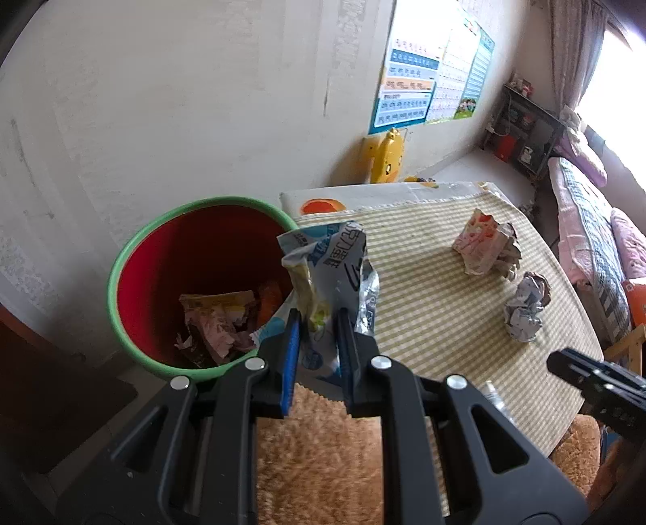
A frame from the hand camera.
- how far away is pixel (175, 105) from the camera in this shot
- 286mm
- camera to pixel (333, 313) distance pls
- 109mm
- Need the camera-distance difference: pixel (477, 104) minus pixel (496, 432).
- 1169mm
- Measure how far pixel (333, 313) and pixel (477, 104) are from each other.
- 1848mm
